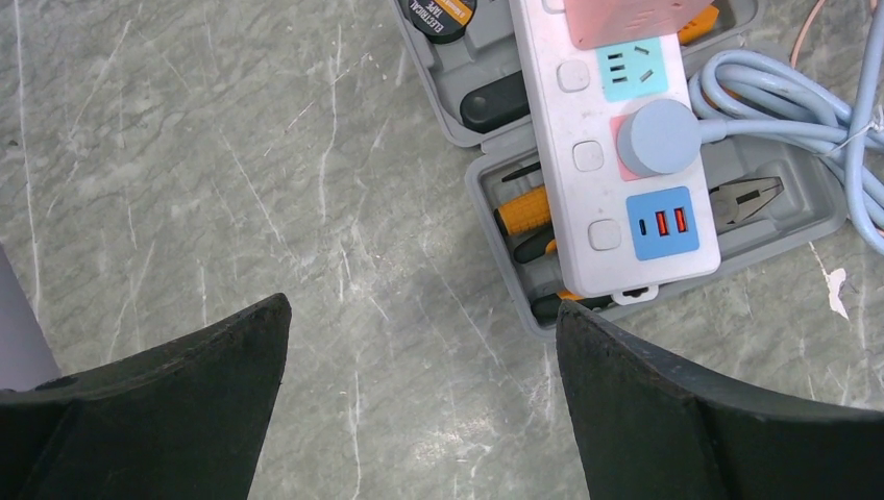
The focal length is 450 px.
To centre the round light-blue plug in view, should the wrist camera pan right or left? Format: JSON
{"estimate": "right"}
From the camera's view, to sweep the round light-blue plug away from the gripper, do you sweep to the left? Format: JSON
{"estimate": "no"}
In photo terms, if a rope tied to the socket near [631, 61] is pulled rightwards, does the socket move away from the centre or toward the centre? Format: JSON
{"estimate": "away from the centre"}
